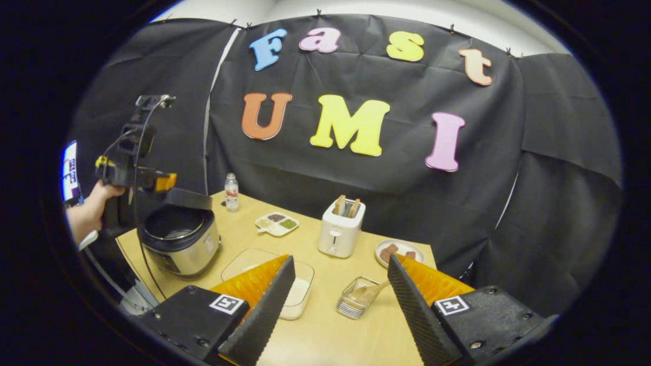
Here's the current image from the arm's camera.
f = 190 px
- Checking: how far is the spot at pixel 355,140 from my camera right now? Roughly is fine. Tell me briefly.
- I'd estimate 87 centimeters.
- Please tell me the depth of the spot at pixel 199,270 as seen from the camera. Roughly is fine. Tell me briefly.
- Roughly 39 centimeters.
- Checking: how far is the spot at pixel 364,78 from the spot at pixel 355,140? Roughly is fine. Tell me briefly.
- Best guess: 37 centimeters.
